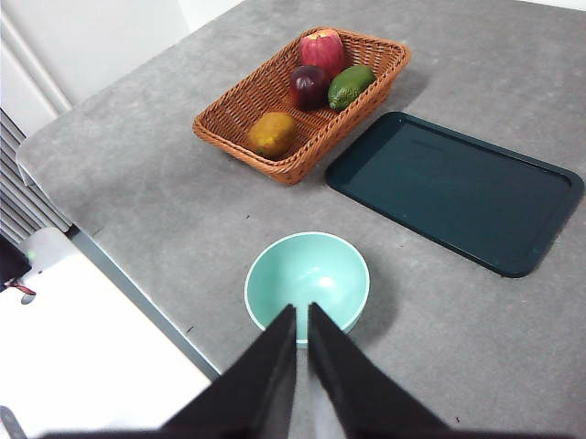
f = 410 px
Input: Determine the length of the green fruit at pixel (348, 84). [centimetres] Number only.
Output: 7.8
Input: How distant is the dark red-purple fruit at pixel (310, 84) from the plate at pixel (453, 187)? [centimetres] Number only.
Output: 24.3
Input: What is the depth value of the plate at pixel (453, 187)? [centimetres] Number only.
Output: 49.2
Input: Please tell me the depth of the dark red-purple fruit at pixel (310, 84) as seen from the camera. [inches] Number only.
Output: 22.9
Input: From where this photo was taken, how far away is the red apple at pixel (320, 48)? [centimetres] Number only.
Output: 61.1
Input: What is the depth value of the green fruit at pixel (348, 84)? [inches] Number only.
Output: 22.4
